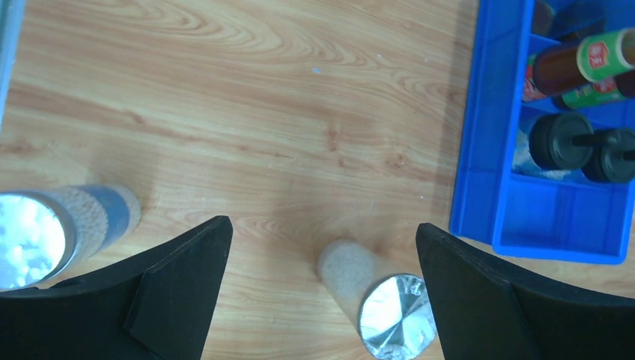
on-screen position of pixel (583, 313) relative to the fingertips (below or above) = below
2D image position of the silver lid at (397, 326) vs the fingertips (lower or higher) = lower
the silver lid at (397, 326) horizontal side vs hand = right
